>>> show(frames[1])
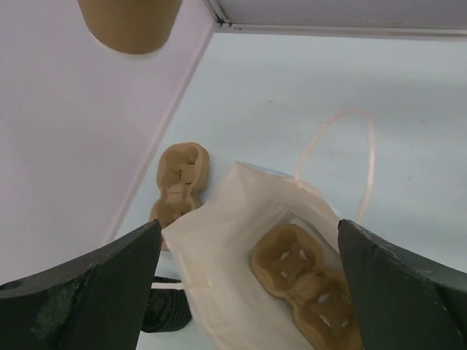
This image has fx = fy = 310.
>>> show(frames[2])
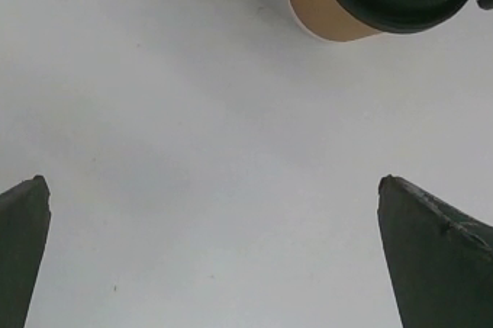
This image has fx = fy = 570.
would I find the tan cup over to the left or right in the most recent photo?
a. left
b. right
b
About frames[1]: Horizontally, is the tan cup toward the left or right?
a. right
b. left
b
